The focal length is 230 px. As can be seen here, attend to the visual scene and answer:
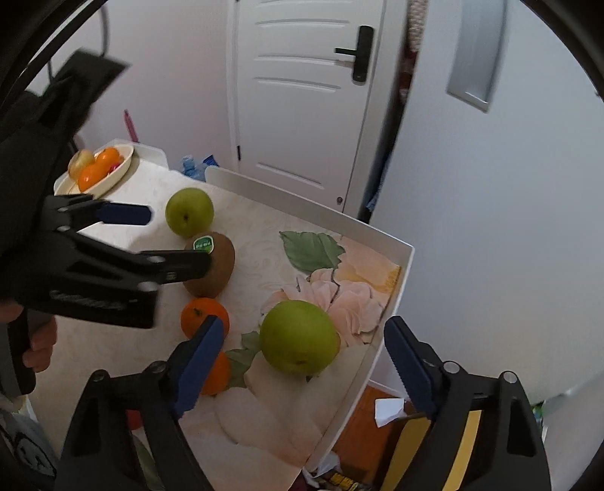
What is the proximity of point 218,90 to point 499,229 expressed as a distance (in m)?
1.392

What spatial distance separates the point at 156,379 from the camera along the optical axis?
0.061 metres

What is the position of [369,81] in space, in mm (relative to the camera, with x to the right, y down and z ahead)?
(273, -708, 711)

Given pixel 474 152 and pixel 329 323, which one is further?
pixel 474 152

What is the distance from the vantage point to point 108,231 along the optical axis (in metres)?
0.228

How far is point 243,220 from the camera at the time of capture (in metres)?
0.247

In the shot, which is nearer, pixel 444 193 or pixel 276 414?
pixel 276 414

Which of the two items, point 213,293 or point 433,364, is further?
point 213,293

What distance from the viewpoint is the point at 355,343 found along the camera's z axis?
0.170 metres

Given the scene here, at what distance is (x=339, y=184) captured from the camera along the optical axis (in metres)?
1.189

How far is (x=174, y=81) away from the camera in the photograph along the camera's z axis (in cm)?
79.8

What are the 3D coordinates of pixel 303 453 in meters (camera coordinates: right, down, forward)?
(0.001, 0.126, 0.111)

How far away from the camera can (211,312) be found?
15.1 centimetres

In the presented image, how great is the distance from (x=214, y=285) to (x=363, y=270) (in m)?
0.131

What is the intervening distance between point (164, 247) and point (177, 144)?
1229mm

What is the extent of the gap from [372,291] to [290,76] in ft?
3.583

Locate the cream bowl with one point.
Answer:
[113,178]

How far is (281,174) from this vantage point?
4.313ft

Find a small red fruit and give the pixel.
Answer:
(134, 419)
